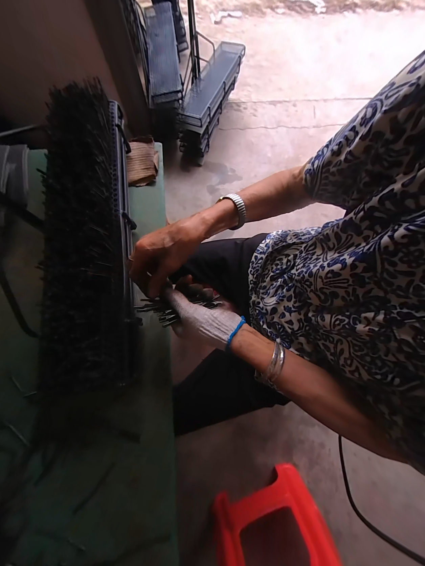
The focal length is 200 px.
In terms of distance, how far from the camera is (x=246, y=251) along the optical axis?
20.44 inches

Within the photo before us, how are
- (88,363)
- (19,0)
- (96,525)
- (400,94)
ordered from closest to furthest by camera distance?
1. (400,94)
2. (88,363)
3. (96,525)
4. (19,0)

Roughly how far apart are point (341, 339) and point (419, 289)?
0.13 m

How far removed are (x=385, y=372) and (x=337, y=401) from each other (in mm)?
87

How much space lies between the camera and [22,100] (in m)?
1.10

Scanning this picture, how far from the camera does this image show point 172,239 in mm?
271

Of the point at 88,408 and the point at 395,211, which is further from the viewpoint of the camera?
the point at 88,408

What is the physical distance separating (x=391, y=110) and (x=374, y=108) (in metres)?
0.03

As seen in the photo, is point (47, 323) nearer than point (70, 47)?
Yes

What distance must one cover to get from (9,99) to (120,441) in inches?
67.36

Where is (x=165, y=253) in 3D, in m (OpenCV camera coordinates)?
(-0.064, -0.041, 0.273)

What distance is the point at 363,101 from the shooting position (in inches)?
53.34

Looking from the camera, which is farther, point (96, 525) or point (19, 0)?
point (19, 0)

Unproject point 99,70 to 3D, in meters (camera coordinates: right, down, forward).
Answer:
(-0.606, -1.136, 1.077)

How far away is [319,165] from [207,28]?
2.58 metres

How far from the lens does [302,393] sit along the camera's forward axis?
26.9 centimetres

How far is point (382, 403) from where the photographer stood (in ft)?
0.78

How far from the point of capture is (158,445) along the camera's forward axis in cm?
36.8

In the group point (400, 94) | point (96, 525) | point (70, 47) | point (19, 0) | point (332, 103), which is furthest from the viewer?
point (332, 103)

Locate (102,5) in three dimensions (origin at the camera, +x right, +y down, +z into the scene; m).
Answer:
(-0.449, -1.129, 0.818)

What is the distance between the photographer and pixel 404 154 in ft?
0.56

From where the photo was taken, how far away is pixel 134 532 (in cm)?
32.8

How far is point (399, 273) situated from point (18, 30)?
167.3 cm
